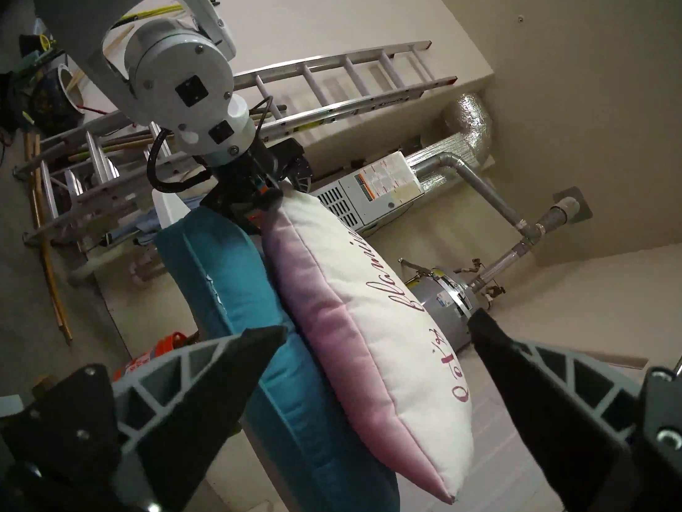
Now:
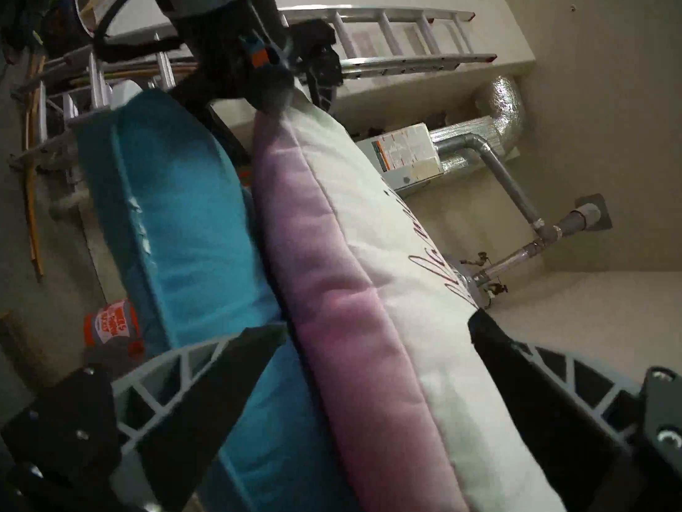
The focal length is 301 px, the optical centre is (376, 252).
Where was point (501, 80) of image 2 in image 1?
[466, 98]
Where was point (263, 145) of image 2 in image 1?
[269, 226]
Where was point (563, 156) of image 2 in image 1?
[535, 157]
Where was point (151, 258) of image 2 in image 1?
[222, 306]
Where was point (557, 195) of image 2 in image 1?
[536, 194]
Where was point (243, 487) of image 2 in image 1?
[286, 420]
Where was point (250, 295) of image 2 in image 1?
[276, 318]
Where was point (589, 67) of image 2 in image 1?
[544, 71]
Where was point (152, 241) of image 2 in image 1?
[221, 297]
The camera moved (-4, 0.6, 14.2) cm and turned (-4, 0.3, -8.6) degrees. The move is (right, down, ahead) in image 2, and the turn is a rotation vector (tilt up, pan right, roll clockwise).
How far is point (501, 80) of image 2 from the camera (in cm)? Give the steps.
Match in image 1: (466, 98)
Lens distortion: too large to triangulate
Depth by eye: about 218.9 cm
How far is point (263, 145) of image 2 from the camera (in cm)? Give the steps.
Match in image 1: (269, 226)
Lens distortion: small
With the camera's turn undone = (269, 226) rotated by (4, -0.3, 8.6) degrees = (273, 189)
Shift in y = 189 - 145 = 44 px
Pixels from centre = 189 - 252 = -63 px
Depth = (focal length * move down - pixels from centre * move ahead) / shift = (301 * 0.6 - (-63) * 14.2) / 44 = (180.6 - (-894.6)) / 44 = 1075.2 / 44 = 24.4 cm
